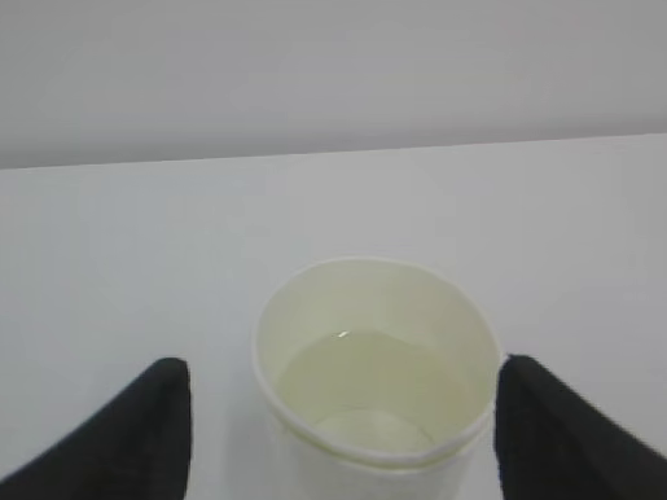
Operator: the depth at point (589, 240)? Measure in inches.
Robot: ~14.3 inches.
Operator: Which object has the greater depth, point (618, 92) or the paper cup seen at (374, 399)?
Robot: Point (618, 92).
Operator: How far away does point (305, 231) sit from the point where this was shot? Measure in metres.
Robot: ~0.369 metres.
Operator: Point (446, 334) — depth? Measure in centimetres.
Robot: ~19.7 centimetres.
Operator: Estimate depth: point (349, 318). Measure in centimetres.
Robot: ~21.0 centimetres.
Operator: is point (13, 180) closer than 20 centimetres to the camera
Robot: Nope.
